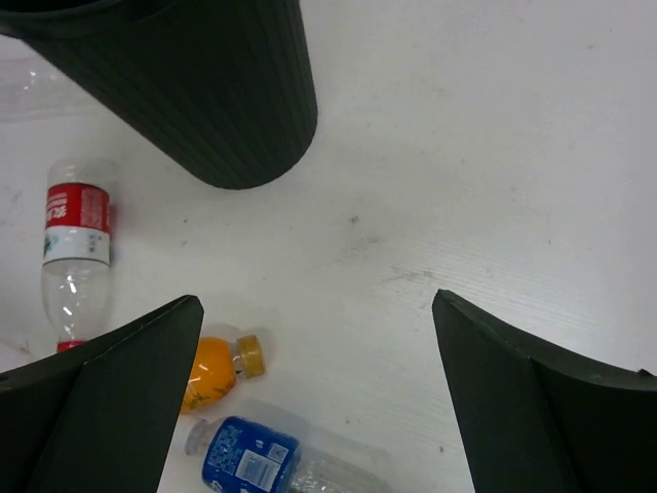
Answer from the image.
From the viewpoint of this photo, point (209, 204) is 18.9 inches away.
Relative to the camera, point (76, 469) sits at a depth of 3.0 inches.
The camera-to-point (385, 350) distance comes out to 15.7 inches.
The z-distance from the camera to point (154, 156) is 20.1 inches.
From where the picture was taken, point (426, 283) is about 16.2 inches away.
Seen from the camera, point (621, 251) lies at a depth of 15.5 inches.
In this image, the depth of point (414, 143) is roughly 18.2 inches.
